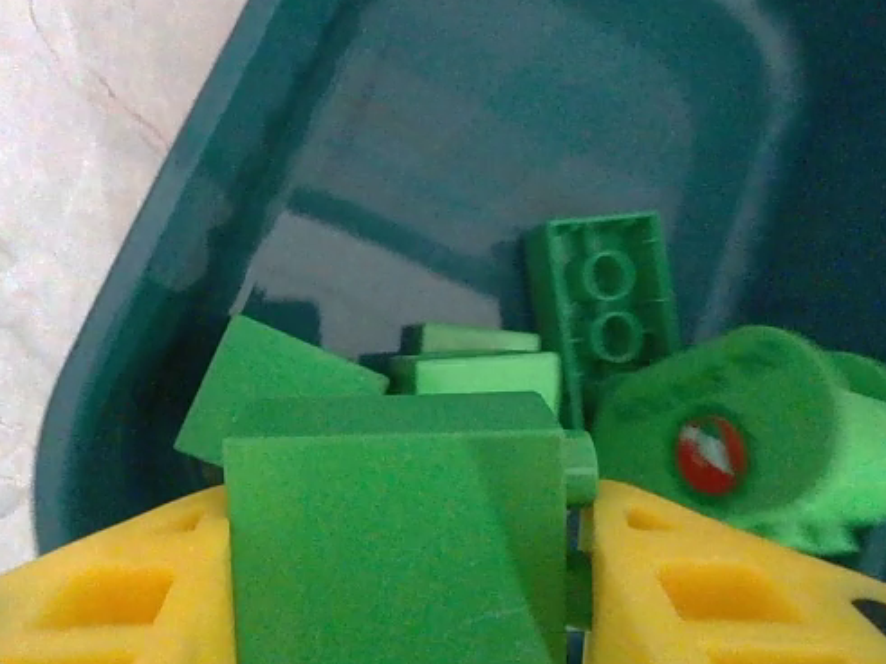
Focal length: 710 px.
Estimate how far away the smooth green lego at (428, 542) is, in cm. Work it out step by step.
True size ~ 3.5 cm
Endpoints: (231, 547), (563, 540)
Size in the image = sqrt((563 - 231)**2 + (547 - 540)**2) = 332 px
Depth = focal length * true size / size in the image = 710 * 3.5 / 332 = 7.5 cm
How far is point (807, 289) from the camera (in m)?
0.191
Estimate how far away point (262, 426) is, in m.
0.076
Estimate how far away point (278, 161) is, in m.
0.189
